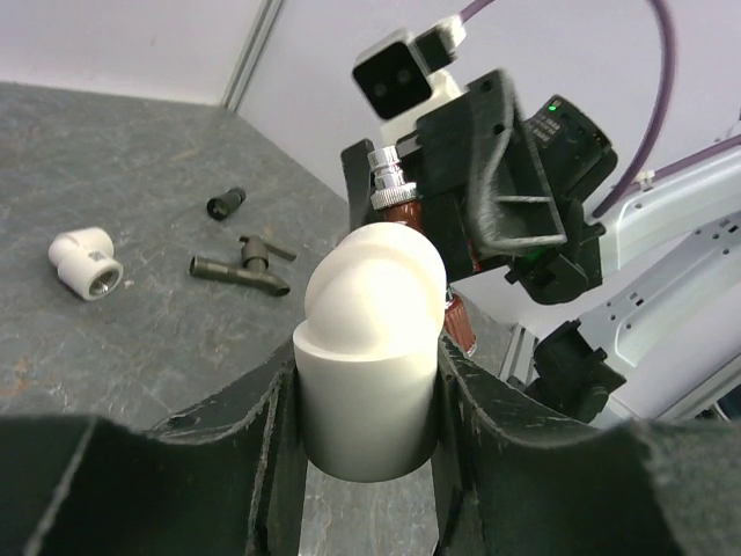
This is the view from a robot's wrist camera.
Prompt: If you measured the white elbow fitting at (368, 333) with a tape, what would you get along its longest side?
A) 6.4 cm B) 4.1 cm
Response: A) 6.4 cm

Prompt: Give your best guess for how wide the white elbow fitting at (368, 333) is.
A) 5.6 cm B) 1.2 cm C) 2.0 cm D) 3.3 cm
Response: D) 3.3 cm

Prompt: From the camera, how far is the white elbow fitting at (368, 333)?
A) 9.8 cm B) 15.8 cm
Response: A) 9.8 cm

